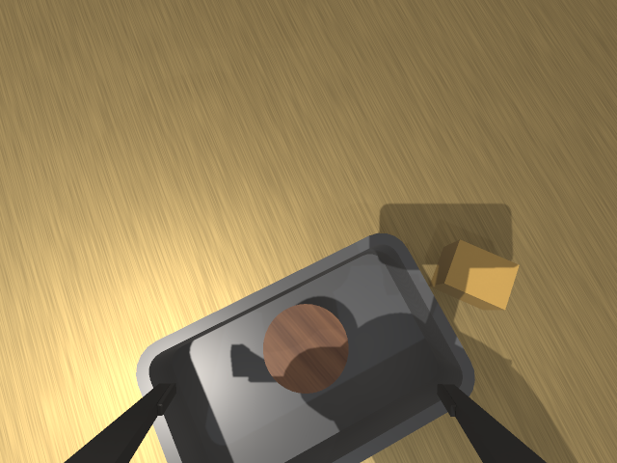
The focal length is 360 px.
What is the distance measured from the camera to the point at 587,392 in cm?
21.5

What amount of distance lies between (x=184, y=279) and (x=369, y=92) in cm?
17.7

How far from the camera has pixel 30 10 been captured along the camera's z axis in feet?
0.861

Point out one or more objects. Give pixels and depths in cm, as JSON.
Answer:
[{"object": "block", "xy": [474, 276], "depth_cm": 20.4}, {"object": "tray", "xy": [331, 421], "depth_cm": 20.5}, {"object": "cylinder", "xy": [306, 348], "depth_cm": 18.8}]

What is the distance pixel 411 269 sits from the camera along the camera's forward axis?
19.2 cm

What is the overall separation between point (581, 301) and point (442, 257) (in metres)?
0.091

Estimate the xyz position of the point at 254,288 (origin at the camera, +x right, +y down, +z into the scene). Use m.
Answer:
(-0.033, 0.035, 0.223)

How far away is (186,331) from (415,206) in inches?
6.15

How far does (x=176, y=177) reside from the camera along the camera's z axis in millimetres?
238

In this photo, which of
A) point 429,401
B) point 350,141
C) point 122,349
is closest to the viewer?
point 429,401

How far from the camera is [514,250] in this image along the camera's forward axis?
0.233 metres

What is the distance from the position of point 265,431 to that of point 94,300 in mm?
127

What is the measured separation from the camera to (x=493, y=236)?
9.23 inches

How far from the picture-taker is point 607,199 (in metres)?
0.242

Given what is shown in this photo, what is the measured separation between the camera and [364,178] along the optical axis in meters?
0.241

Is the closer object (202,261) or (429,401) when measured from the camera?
(429,401)

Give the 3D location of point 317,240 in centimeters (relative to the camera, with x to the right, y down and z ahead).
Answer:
(0.6, 0.6, 23.1)

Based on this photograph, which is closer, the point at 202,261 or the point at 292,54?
the point at 202,261
